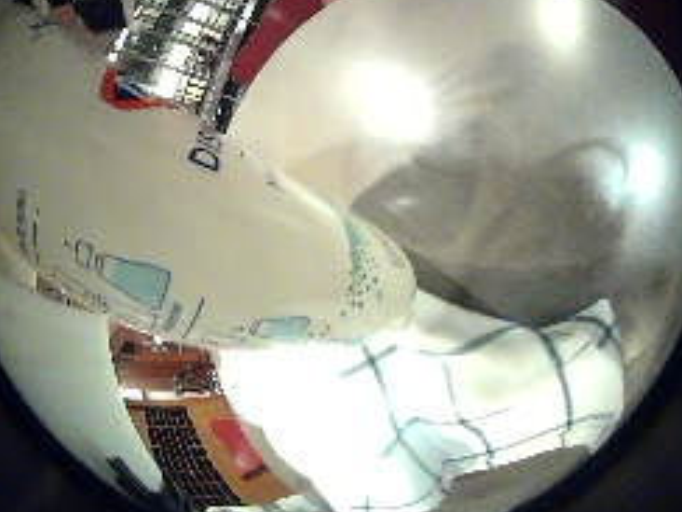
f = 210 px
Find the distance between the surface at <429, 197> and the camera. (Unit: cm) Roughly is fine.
12 cm
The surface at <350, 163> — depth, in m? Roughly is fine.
0.16 m
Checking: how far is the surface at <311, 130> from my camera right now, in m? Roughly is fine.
0.19 m
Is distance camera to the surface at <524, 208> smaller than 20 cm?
yep
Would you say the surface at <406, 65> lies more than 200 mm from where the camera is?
nope
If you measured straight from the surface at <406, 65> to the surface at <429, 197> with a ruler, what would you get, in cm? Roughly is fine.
10 cm
